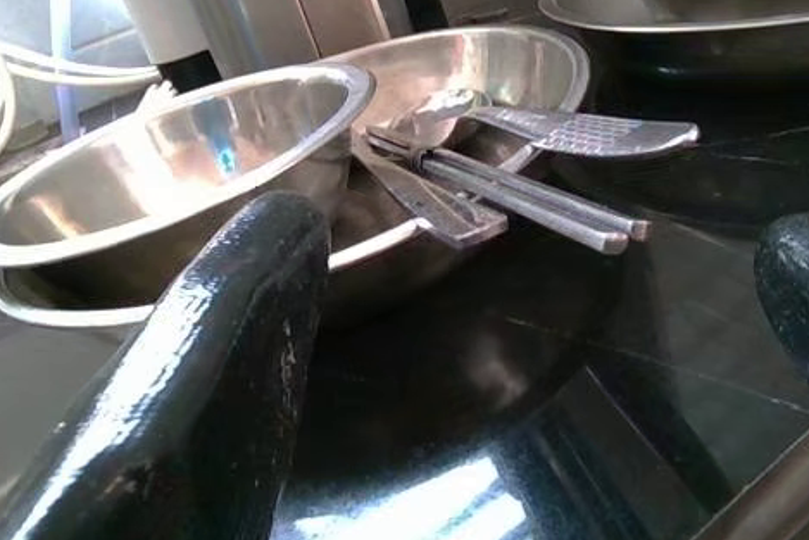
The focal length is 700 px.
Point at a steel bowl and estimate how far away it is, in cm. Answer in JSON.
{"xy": [213, 152], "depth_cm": 24.0}
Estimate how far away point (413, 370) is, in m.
0.145
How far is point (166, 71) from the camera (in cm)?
44.6
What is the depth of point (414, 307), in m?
0.162
